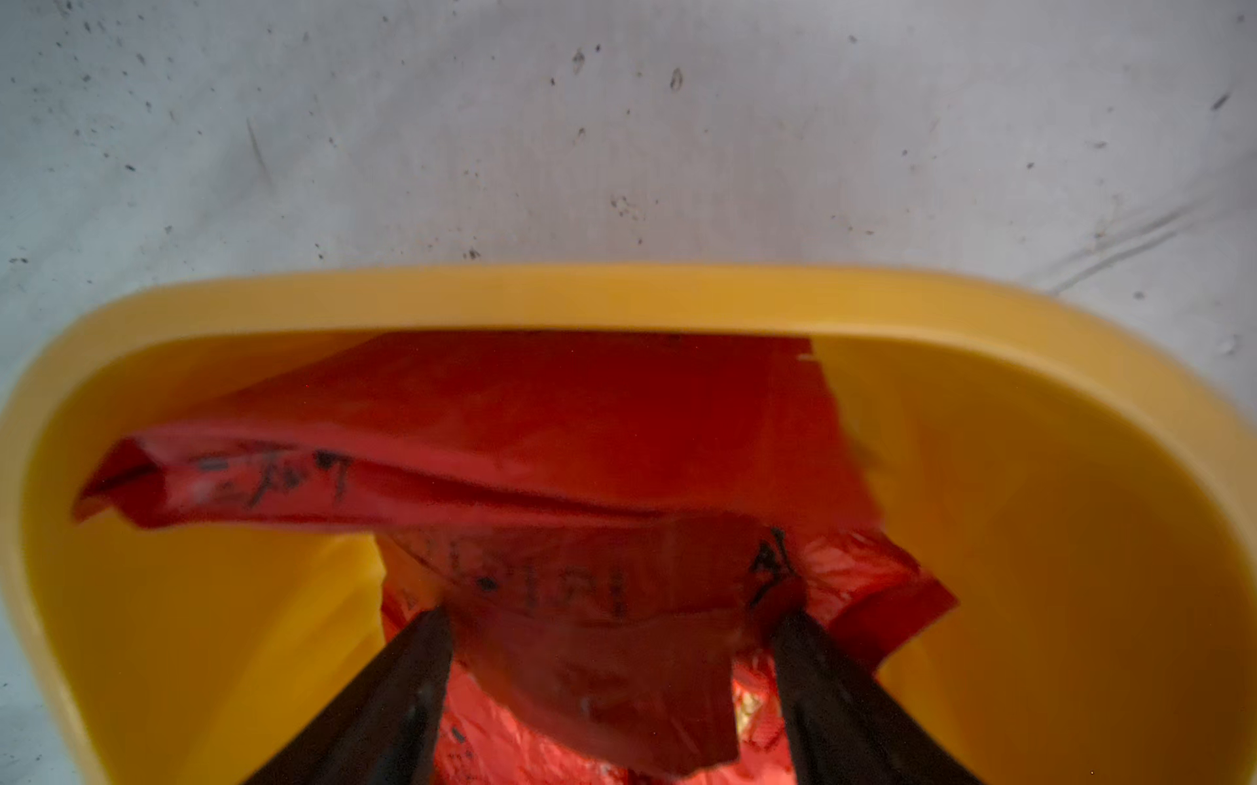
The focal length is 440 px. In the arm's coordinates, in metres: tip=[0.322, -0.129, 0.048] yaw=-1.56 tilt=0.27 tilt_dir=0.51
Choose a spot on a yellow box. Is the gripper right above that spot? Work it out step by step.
Yellow box: pixel (242, 644)
Going straight down, the gripper lands at: (617, 636)
Gap right in the picture ≈ -0.077 m
Gap up in the picture ≈ 0.002 m
Picture right, in the arm's axes = (cos(yaw), sin(yaw)) = (cos(-1.56), sin(-1.56)) = (0.011, -1.000)
Picture up, in the arm's axes = (-sin(yaw), cos(yaw)) = (1.000, 0.011)
Move = gap right × picture right + gap up × picture up = -0.077 × (0.011, -1.000) + 0.002 × (1.000, 0.011) = (0.001, 0.077) m
New position = tip + move = (0.322, -0.129) + (0.001, 0.077) = (0.323, -0.052) m
Distance to move = √(0.001² + 0.077²) = 0.077 m
Lined up (within 0.02 m)? 0.077 ≥ 0.02, so no
